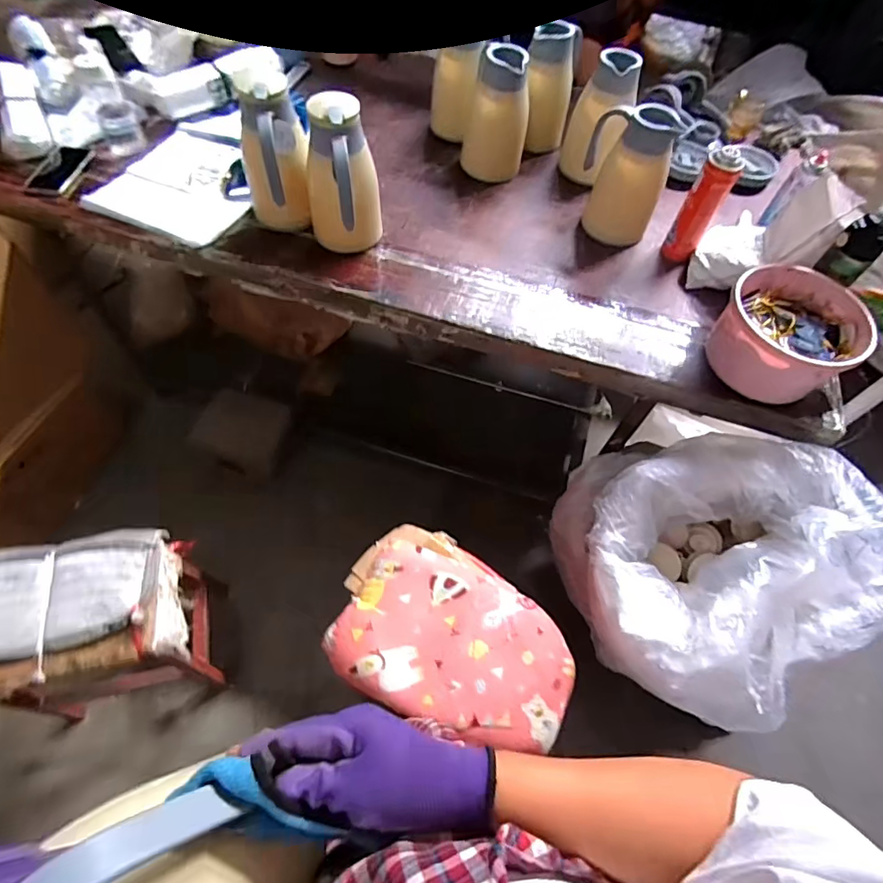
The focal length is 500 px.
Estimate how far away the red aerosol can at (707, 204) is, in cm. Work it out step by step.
Edges: (734, 145), (670, 263)
True span ~ 27.4 cm
Span in pixels = sqrt((734 - 670)**2 + (263 - 145)**2) = 134 px
Distance = focal length * true span / span in pixels = 500 * 27.4 / 134 = 102.2 cm
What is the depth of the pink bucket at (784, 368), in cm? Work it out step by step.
Edges: (704, 343), (877, 343)
True span ~ 30.7 cm
Span in pixels = 877 - 704 = 173 px
Distance = focal length * true span / span in pixels = 500 * 30.7 / 173 = 88.7 cm
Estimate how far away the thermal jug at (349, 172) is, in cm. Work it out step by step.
Edges: (332, 90), (351, 253)
True span ~ 30.6 cm
Span in pixels = sqrt((351 - 332)**2 + (253 - 90)**2) = 164 px
Distance = focal length * true span / span in pixels = 500 * 30.6 / 164 = 93.3 cm
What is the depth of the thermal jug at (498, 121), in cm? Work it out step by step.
Edges: (514, 44), (485, 182)
True span ~ 31.9 cm
Span in pixels = sqrt((514 - 485)**2 + (182 - 44)**2) = 141 px
Distance = focal length * true span / span in pixels = 500 * 31.9 / 141 = 113.1 cm
